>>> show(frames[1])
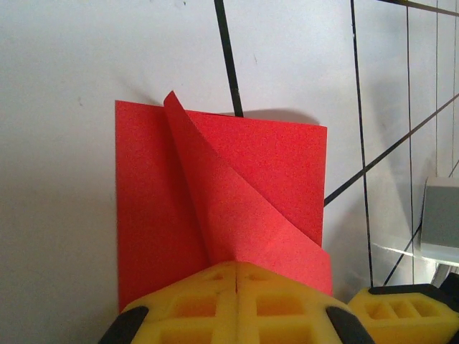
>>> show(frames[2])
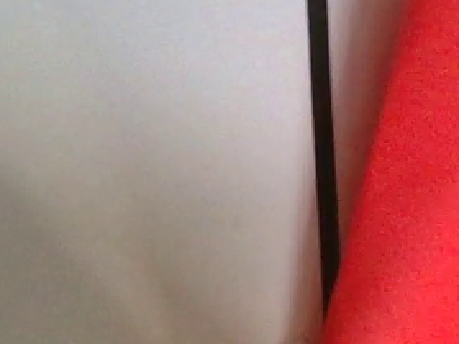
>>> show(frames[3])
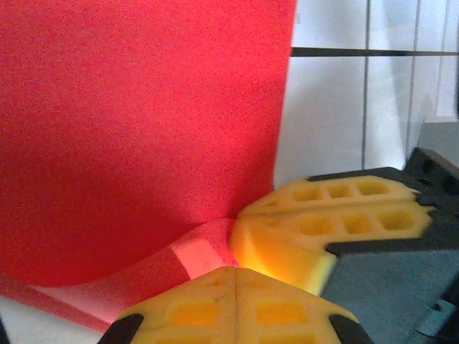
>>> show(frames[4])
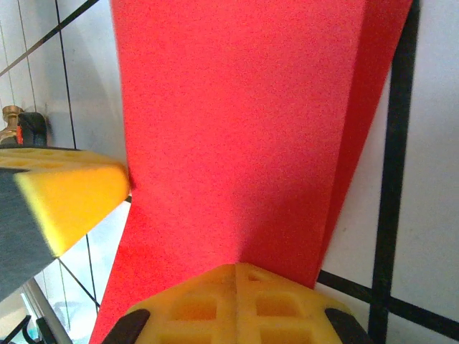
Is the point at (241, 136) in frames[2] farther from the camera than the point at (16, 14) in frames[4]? No
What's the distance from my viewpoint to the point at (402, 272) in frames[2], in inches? 3.9 in
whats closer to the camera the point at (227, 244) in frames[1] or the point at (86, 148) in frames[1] The point at (86, 148) in frames[1]
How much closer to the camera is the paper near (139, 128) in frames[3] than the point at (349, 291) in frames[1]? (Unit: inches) 3.5 in
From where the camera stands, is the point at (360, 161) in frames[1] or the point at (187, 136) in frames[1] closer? The point at (187, 136) in frames[1]
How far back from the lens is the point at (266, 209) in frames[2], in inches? 3.5 in
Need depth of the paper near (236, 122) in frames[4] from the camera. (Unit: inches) 3.2 in
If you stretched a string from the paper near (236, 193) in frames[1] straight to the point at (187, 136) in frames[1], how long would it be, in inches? 1.0 in
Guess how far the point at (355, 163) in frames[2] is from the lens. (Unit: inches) 3.9 in
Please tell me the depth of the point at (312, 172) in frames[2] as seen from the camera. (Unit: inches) 3.7 in
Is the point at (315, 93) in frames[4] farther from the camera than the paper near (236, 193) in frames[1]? No
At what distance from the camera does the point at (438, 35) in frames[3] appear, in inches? 11.5 in
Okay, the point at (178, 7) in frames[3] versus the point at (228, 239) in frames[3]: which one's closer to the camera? The point at (178, 7) in frames[3]
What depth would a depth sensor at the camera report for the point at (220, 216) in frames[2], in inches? 3.4 in
